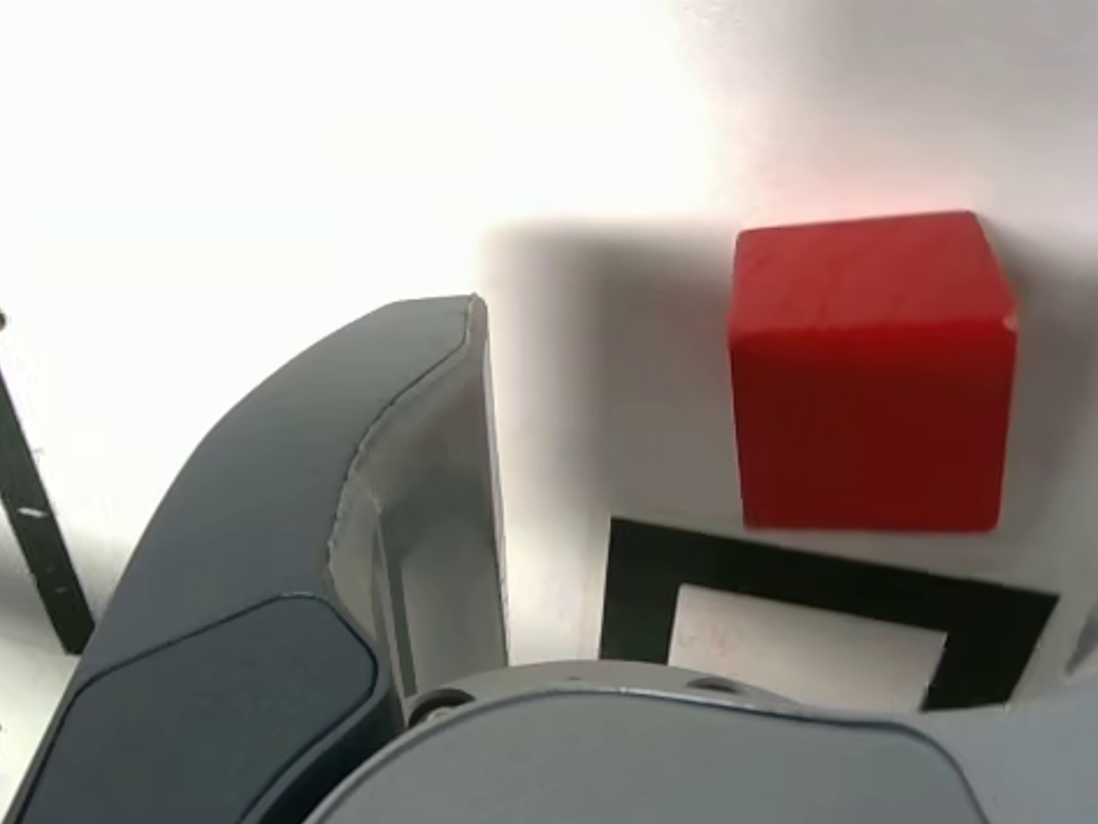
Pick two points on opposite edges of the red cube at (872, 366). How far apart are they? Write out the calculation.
Actual span: about 5.3 cm
Opposite edges: (872, 219), (872, 528)
Span in the image = 528 - 219 = 309 px
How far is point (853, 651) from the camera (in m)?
0.217
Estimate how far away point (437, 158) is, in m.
0.179
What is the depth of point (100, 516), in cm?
27.3
